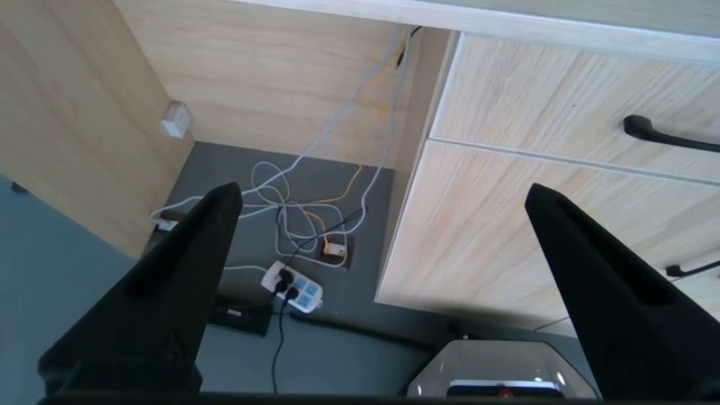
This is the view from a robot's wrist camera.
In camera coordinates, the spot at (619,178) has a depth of three hundred ninety millimetres.
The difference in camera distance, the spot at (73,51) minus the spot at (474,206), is two hundred sixty-nine millimetres.
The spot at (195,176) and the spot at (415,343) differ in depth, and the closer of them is the spot at (415,343).
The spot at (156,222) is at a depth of one thousand seventy-eight millimetres.
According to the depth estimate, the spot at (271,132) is one thousand one hundred thirty millimetres from the camera.
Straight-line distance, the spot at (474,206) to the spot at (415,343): six hundred twenty-four millimetres.
